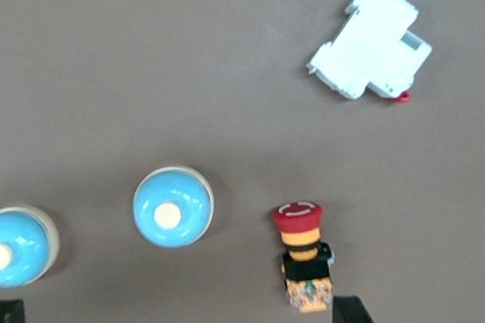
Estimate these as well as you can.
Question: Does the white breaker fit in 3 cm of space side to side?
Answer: nope

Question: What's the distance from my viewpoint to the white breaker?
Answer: about 37.5 cm

